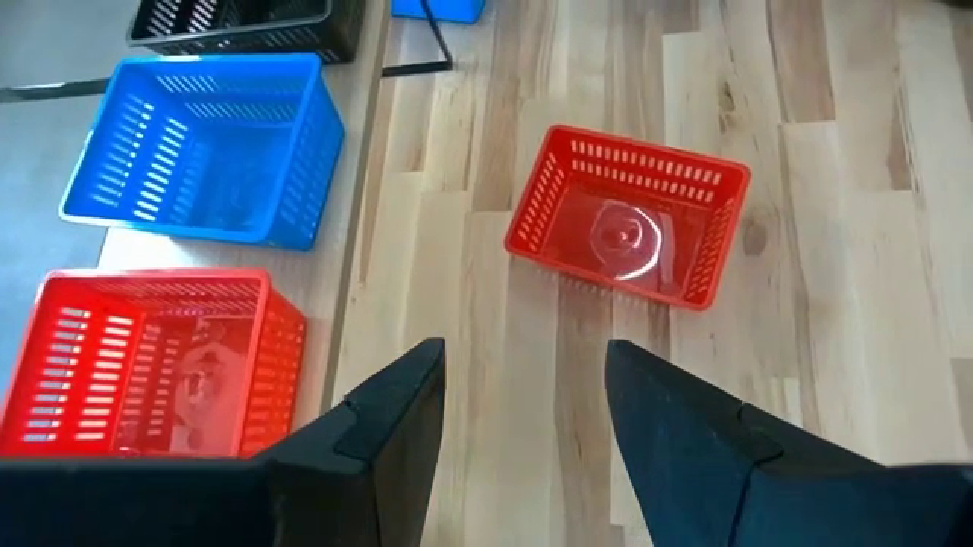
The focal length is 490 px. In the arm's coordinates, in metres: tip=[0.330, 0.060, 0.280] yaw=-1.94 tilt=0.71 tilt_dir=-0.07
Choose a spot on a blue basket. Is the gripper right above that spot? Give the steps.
Blue basket: at (207, 160)
Where the gripper would land: (600, 418)
Offset right in the picture: about -0.259 m
Offset up in the picture: about 0.179 m
Picture right, in the arm's axes = (cos(yaw), sin(yaw)) = (cos(-1.94), sin(-1.94)) = (-0.361, -0.933)
Picture up, in the arm's axes = (-sin(yaw), cos(yaw)) = (0.933, -0.361)
Move = offset right * picture right + offset up * picture up = -0.259 * (-0.361, -0.933) + 0.179 * (0.933, -0.361) = (0.261, 0.177) m
Goal = tip + move = (0.330, 0.060) + (0.261, 0.177) = (0.591, 0.237) m
Length of the move = sqrt(0.261^2 + 0.177^2) = 0.315 m
Lined up (within 0.02 m)? 0.315 >= 0.02, so no
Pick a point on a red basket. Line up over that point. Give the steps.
Red basket: at (627, 215)
Where the gripper would land: (600, 418)
Offset right in the picture: about 0.035 m
Offset up in the picture: about 0.169 m
Picture right, in the arm's axes = (cos(yaw), sin(yaw)) = (cos(-1.94), sin(-1.94)) = (-0.361, -0.933)
Picture up, in the arm's axes = (-sin(yaw), cos(yaw)) = (0.933, -0.361)
Move = offset right * picture right + offset up * picture up = 0.035 * (-0.361, -0.933) + 0.169 * (0.933, -0.361) = (0.145, -0.094) m
Goal = tip + move = (0.330, 0.060) + (0.145, -0.094) = (0.475, -0.034) m
Length of the move = sqrt(0.145^2 + (-0.094)^2) = 0.173 m
Already lined up (within 0.02 m)? 0.173 >= 0.02, so no
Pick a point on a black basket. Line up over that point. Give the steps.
Black basket: at (301, 25)
Where the gripper would land: (600, 418)
Offset right in the picture: about -0.165 m
Offset up in the picture: about 0.246 m
Picture right, in the arm's axes = (cos(yaw), sin(yaw)) = (cos(-1.94), sin(-1.94)) = (-0.361, -0.933)
Picture up, in the arm's axes = (-sin(yaw), cos(yaw)) = (0.933, -0.361)
Move = offset right * picture right + offset up * picture up = -0.165 * (-0.361, -0.933) + 0.246 * (0.933, -0.361) = (0.289, 0.065) m
Goal = tip + move = (0.330, 0.060) + (0.289, 0.065) = (0.619, 0.125) m
Length of the move = sqrt(0.289^2 + 0.065^2) = 0.296 m
Already lined up (within 0.02 m)? 0.296 >= 0.02, so no
